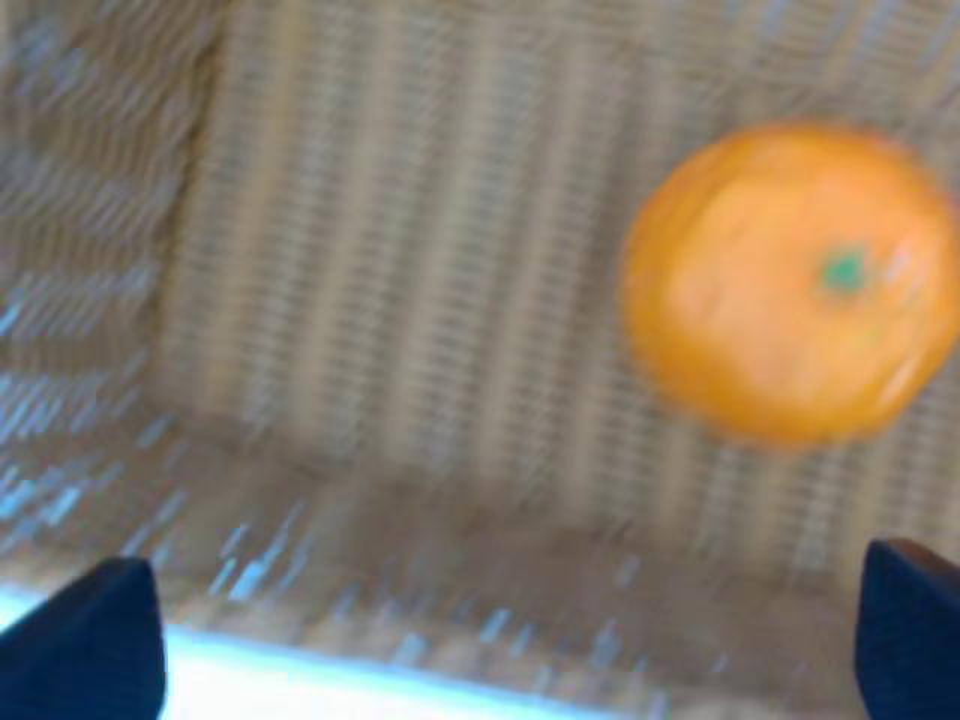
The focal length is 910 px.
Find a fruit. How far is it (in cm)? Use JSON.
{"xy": [791, 270], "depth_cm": 21.3}
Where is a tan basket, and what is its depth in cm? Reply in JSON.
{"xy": [318, 374], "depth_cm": 26.1}
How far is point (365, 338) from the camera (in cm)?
26.1
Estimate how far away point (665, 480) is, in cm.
26.6
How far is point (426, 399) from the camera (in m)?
0.263
